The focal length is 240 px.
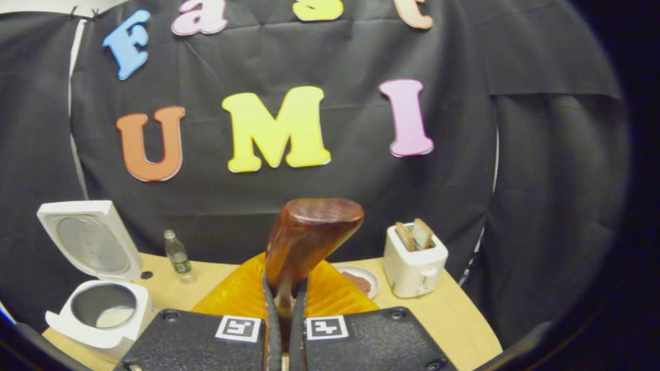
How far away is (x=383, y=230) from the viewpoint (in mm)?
909

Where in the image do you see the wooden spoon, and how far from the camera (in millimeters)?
[308, 236], 82 millimeters

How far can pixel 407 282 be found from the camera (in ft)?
1.79

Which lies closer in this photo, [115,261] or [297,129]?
[115,261]

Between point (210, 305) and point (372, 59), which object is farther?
point (372, 59)

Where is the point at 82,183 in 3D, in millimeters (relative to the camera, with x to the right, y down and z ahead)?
(-1114, 39, 616)

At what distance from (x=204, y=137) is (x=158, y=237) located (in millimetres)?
544

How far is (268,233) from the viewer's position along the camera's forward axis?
0.84m

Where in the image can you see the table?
(454,324)

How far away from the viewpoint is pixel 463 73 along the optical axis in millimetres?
797

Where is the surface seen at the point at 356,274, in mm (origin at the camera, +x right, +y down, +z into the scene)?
(95, 322, 699)

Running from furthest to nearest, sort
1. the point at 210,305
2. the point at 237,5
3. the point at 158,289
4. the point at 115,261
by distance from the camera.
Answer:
1. the point at 237,5
2. the point at 158,289
3. the point at 115,261
4. the point at 210,305

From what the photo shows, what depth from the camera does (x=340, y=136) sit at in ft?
2.67

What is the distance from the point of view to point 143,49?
1.858 ft

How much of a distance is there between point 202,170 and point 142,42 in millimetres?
706

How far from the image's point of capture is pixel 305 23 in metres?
0.70

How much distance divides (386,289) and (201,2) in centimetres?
139.4

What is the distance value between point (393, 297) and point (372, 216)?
380mm

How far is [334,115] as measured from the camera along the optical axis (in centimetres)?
79.6
